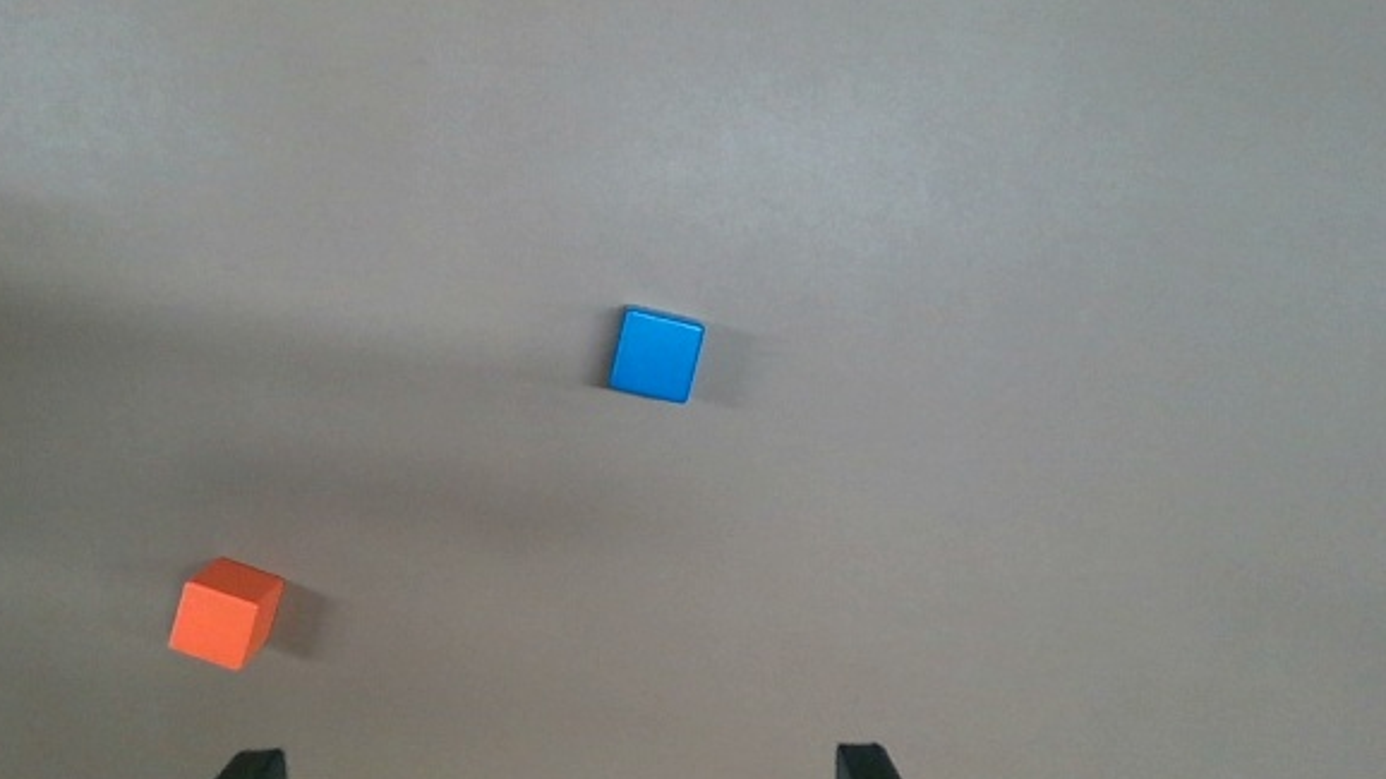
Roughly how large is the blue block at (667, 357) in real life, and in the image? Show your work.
Physical size: about 5.3 cm
Edge pixels: (614, 345), (698, 365)
Size in the image = sqrt((698 - 614)^2 + (365 - 345)^2) = 86 px
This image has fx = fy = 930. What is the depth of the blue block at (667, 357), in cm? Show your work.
Distance from the camera = focal length * physical size / size in the image = 930 * 5.3 / 86 = 57.3 cm
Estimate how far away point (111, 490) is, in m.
0.641
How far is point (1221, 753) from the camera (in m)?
0.661
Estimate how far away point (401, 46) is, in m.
0.579
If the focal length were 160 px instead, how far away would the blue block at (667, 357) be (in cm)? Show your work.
Distance from the camera = focal length * physical size / size in the image = 160 * 5.3 / 86 = 9.9 cm
